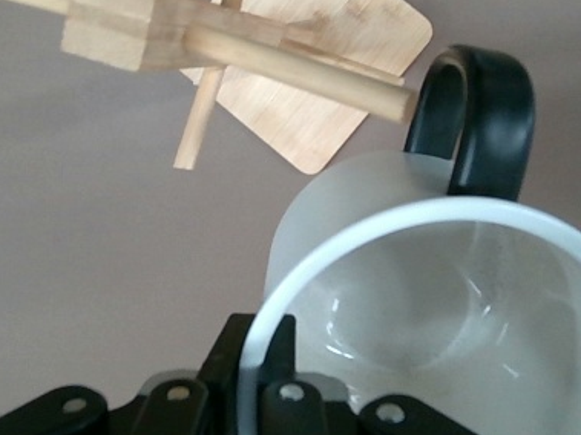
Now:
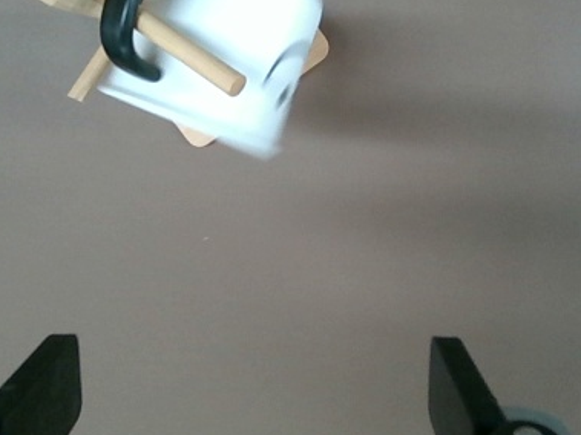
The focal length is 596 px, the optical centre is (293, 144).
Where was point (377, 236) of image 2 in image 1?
hidden
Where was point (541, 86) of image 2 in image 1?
out of view
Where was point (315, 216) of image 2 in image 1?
hidden
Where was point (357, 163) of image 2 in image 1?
hidden
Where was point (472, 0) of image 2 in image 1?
out of view
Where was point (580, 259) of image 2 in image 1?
out of view
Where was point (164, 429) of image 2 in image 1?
out of view
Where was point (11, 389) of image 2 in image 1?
on the gripper
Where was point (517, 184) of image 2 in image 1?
out of view
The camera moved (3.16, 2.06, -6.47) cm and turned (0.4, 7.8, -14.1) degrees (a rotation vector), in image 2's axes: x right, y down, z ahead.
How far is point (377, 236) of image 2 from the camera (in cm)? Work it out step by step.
Match in image 1: hidden, so can't triangulate
Depth by eye ≈ 56.7 cm
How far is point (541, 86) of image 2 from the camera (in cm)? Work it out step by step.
Match in image 1: out of view, so can't triangulate
Depth by eye ≈ 54.2 cm
